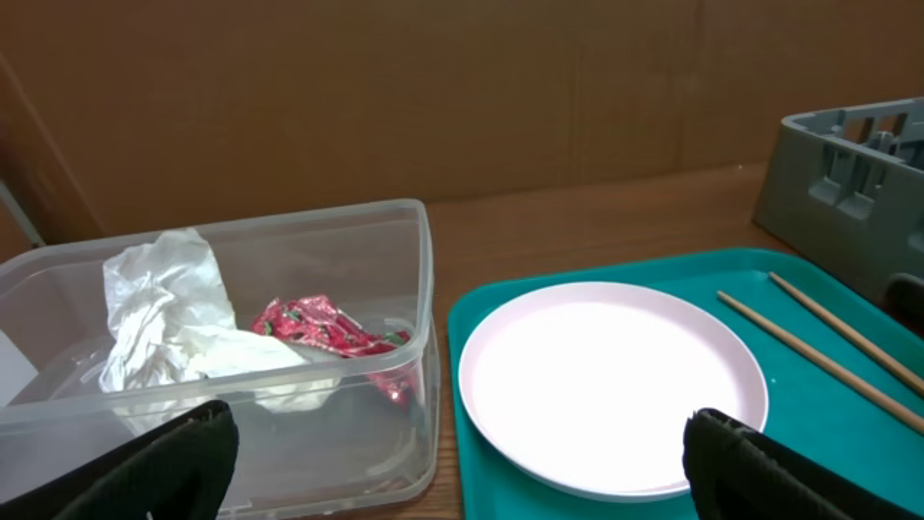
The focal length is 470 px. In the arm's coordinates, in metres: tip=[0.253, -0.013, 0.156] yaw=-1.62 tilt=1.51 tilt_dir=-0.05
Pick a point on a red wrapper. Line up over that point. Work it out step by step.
Red wrapper: at (306, 322)
Where the gripper would land: below the image
Error right in the image ≈ -0.127 m
Error up in the image ≈ 0.212 m
Image right, in the arm's axes = (cos(yaw), sin(yaw)) = (cos(-1.62), sin(-1.62)) = (-0.049, -0.999)
Image up, in the arm's axes = (-sin(yaw), cos(yaw)) = (0.999, -0.049)
Move = error right × image right + error up × image up = -0.127 × (-0.049, -0.999) + 0.212 × (0.999, -0.049) = (0.218, 0.116) m
Target = tip + move = (0.253, -0.013) + (0.218, 0.116) = (0.471, 0.103) m
Distance to move = √(0.218² + 0.116²) = 0.247 m
Already lined up (within 0.02 m)? 0.247 ≥ 0.02, so no
